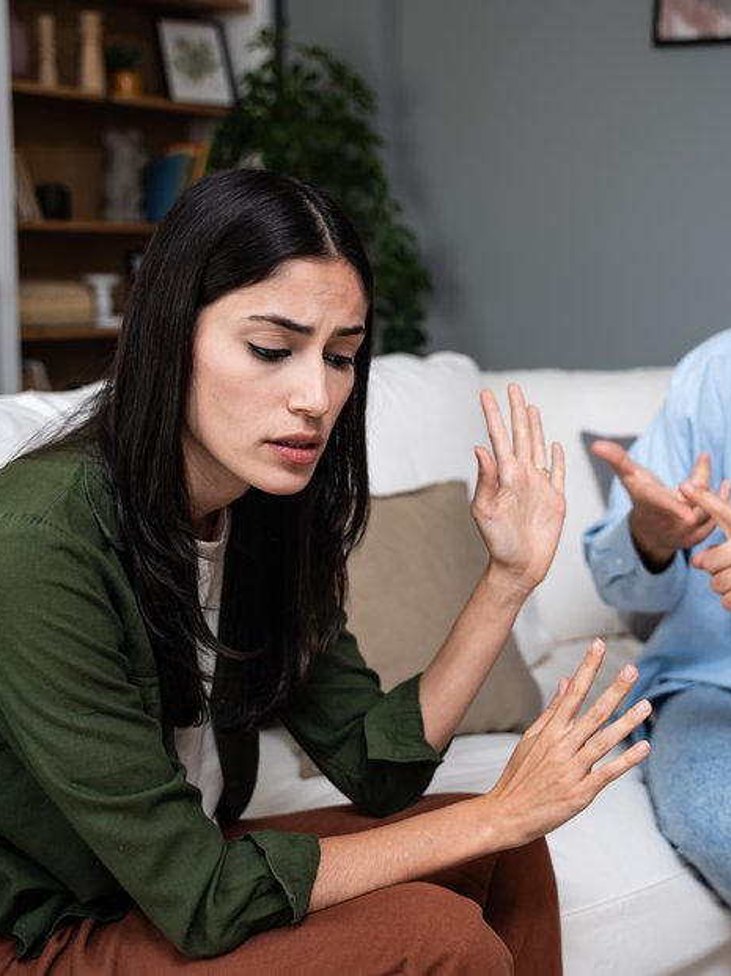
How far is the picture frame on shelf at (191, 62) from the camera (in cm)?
411.7
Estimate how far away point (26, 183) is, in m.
3.793
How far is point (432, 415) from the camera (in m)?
2.139
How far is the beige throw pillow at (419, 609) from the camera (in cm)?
190.5
